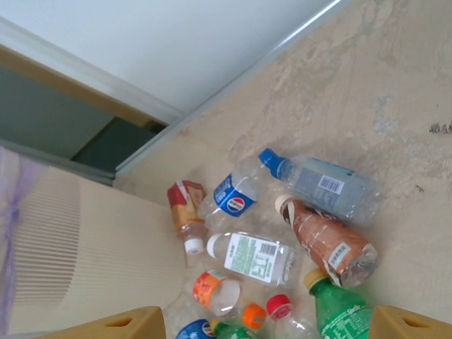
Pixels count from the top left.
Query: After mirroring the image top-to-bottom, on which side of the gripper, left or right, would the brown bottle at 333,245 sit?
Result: Right
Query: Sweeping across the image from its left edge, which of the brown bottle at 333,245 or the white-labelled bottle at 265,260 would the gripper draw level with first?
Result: The white-labelled bottle
